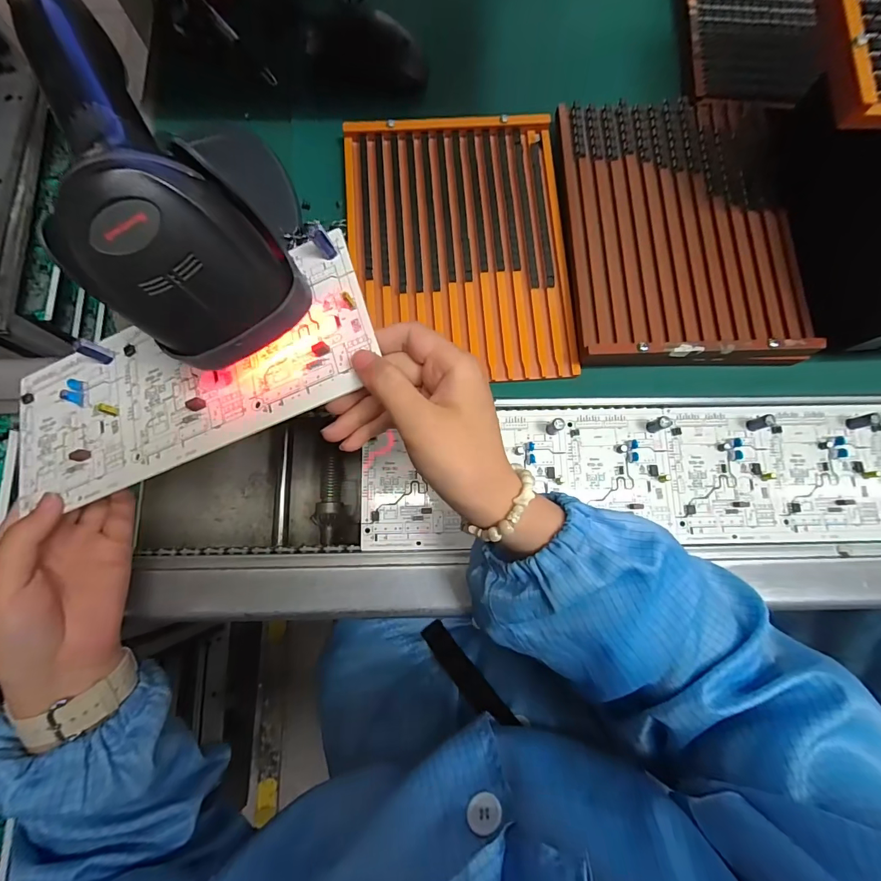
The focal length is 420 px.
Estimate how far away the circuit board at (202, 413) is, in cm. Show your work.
Edges: (18, 462), (365, 302)
Real size ≈ 24.0 cm
Size in pixels = sqrt((365 - 18)^2 + (462 - 302)^2) = 382 px
Distance = focal length * real size / size in pixels = 420 * 24.0 / 382 = 26.4 cm
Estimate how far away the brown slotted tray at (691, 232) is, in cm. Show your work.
Edges: (557, 109), (824, 347)
Real size ≈ 29.7 cm
Size in pixels = sqrt((824 - 557)^2 + (347 - 109)^2) = 358 px
Distance = focal length * real size / size in pixels = 420 * 29.7 / 358 = 34.8 cm
